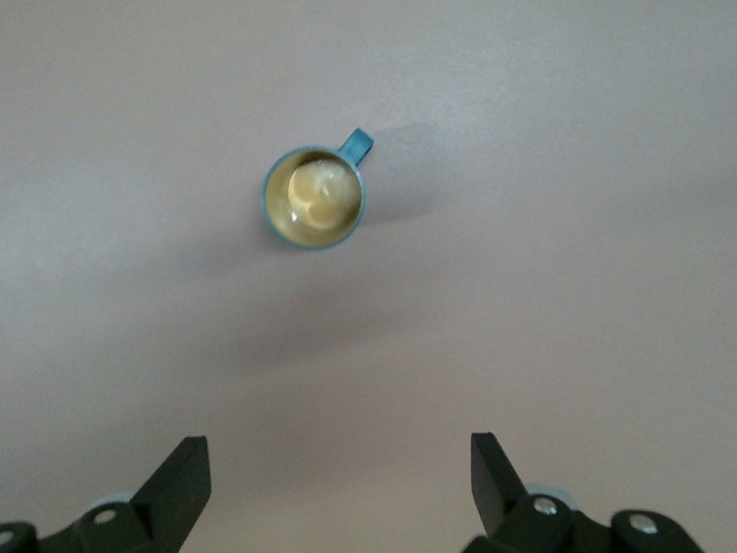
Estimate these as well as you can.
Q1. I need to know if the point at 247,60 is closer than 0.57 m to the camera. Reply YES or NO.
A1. YES

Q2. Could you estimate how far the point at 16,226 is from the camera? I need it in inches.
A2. about 18.1 in

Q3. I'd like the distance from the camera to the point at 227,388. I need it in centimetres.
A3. about 50.2 cm

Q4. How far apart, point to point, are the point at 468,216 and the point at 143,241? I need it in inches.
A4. about 13.3 in

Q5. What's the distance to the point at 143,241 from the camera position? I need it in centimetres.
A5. about 46.4 cm

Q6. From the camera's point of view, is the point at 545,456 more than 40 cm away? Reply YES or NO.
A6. YES

